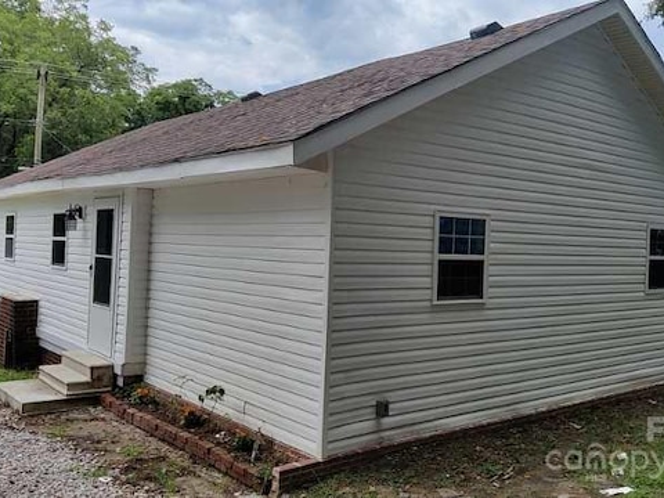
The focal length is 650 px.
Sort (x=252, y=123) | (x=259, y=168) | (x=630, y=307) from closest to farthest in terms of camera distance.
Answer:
(x=259, y=168), (x=252, y=123), (x=630, y=307)

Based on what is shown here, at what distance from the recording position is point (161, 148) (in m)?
7.39

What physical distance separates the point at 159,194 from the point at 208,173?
209cm

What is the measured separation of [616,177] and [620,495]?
4.25 meters

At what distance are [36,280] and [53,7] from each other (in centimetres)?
2614

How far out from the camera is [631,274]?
7.91 metres

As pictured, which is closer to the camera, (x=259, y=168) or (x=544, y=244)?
(x=259, y=168)

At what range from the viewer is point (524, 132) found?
6561mm

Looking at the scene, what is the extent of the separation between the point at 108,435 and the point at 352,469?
2561 millimetres

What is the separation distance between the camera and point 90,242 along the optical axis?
27.1 ft

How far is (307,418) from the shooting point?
504cm

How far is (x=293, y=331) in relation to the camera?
17.3 feet

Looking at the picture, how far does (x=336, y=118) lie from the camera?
4.65 metres

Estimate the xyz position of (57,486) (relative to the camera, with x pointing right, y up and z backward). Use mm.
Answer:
(-2012, -1740, -4842)

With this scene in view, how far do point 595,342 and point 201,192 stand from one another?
15.4 ft

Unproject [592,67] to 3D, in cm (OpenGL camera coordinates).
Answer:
(296, 207, -735)

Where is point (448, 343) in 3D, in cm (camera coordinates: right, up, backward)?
(105, -85, -585)

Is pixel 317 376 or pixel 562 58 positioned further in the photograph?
pixel 562 58

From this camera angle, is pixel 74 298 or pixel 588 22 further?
pixel 74 298

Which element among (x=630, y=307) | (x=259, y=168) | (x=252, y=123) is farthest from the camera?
(x=630, y=307)

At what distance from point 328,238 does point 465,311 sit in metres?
1.76

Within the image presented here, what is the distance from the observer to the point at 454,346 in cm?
589

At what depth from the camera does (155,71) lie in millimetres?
35042
